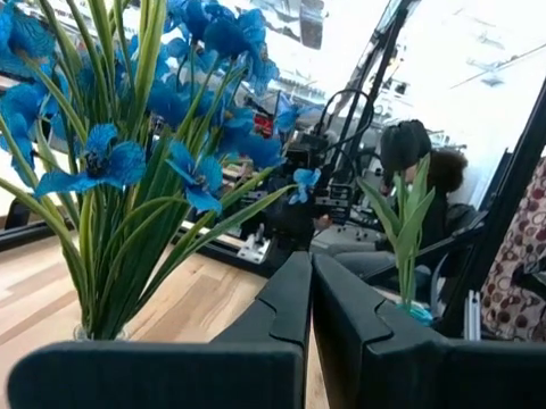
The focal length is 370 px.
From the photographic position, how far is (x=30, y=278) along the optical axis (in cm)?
46.9

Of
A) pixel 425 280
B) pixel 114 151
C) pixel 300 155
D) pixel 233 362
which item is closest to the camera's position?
pixel 233 362

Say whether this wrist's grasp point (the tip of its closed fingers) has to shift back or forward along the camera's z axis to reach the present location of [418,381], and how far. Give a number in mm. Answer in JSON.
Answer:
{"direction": "back", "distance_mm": 65}

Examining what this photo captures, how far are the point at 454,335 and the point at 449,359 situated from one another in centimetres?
77.0

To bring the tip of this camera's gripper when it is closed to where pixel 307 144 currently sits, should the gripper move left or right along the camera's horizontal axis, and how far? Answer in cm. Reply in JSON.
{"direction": "right", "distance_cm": 4.5}

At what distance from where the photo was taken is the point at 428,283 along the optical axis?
6.719 feet

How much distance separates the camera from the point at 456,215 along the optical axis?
2052 millimetres

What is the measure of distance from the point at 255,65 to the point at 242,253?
22.99 inches

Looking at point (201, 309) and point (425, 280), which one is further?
point (425, 280)

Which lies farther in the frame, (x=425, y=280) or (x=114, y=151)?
(x=425, y=280)

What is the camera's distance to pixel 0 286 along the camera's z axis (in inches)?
17.11

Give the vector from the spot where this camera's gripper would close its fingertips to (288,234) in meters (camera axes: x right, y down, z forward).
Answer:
(0.019, 0.039, 0.619)

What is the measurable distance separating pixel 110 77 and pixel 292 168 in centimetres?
42.0

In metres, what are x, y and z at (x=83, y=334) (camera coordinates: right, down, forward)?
(-0.105, 0.073, 0.205)

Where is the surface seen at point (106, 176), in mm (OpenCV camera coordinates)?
(-61, -10, 135)

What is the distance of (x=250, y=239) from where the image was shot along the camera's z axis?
86.6cm

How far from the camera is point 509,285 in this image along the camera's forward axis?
3.100 metres

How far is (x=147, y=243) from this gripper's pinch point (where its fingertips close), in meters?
0.114

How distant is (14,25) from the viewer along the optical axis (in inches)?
5.23

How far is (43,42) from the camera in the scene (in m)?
0.148

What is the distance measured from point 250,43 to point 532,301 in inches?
129.38

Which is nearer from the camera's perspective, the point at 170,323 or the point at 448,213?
the point at 170,323

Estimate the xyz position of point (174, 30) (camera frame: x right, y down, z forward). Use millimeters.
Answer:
(-53, -94, 198)

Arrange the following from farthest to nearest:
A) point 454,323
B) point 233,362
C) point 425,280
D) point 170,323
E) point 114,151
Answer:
point 425,280 > point 454,323 > point 170,323 > point 114,151 > point 233,362

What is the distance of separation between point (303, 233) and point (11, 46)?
0.611 meters

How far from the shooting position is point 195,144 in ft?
0.640

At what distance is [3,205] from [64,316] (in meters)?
0.375
